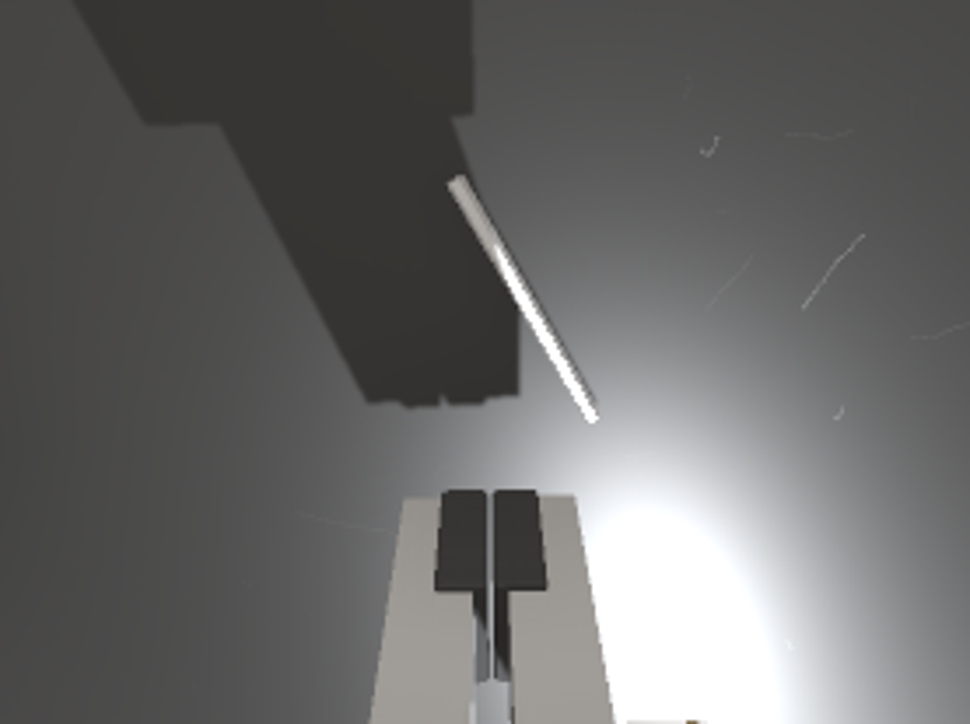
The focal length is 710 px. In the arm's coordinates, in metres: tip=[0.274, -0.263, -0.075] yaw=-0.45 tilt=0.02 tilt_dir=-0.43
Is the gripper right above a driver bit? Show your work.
Driver bit: pixel (523, 295)
Where the gripper would land: (487, 465)
Offset right in the image: about 0.008 m
Offset up in the image: about 0.041 m
Image right, in the arm's axes = (cos(yaw), sin(yaw)) = (cos(-0.45), sin(-0.45)) = (0.900, -0.435)
Image up, in the arm's axes = (-sin(yaw), cos(yaw)) = (0.435, 0.900)
Move = offset right * image right + offset up * image up = 0.008 * (0.900, -0.435) + 0.041 * (0.435, 0.900) = (0.025, 0.033) m
New position = tip + move = (0.274, -0.263) + (0.025, 0.033) = (0.299, -0.230) m
Distance to move = sqrt(0.025^2 + 0.033^2) = 0.041 m
Lined up (within 0.02 m)? 0.041 >= 0.02, so no
